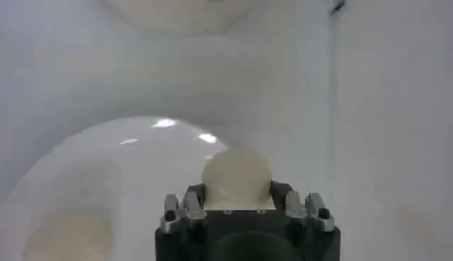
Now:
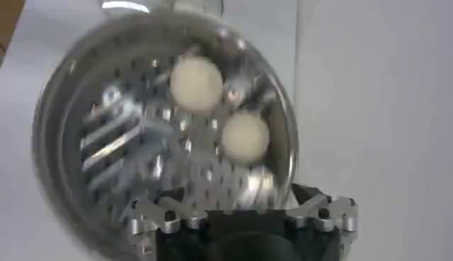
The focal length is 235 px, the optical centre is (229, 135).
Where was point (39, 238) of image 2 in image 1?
[19, 13]
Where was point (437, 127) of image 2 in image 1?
out of view
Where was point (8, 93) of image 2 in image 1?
out of view
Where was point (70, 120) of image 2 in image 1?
out of view
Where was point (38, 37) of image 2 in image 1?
out of view
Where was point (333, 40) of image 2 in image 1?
out of view
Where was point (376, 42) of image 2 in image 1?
out of view
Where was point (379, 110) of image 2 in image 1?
out of view
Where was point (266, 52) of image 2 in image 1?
out of view
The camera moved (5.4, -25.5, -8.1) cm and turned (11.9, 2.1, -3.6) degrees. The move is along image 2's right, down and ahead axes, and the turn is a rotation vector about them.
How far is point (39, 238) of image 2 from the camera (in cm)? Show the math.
Match in image 1: (19, 13)
Lens distortion: small
Corrected for the turn = (19, 13) rotated by (-11.9, -2.1, 3.6) degrees = (28, 55)
Shift in y = 55 - 238 = -183 px
Pixels from centre = 55 - 135 = -80 px
Depth = (focal length * move down - pixels from centre * move ahead) / shift = (235 * (-25.5) - (-80) * (-8.1)) / (-183) = (-5992.5 - 648) / (-183) = -6640.5 / (-183) = 36.3 cm
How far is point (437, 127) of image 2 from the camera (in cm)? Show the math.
Match in image 1: out of view, so can't triangulate
Estimated depth ~ 41.4 cm
